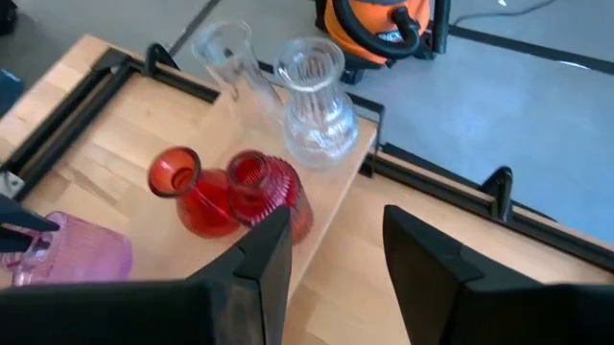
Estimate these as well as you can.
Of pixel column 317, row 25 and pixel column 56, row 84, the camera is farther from pixel column 317, row 25.
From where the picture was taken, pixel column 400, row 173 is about 0.458 meters away.
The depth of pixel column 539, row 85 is 1.411 meters.
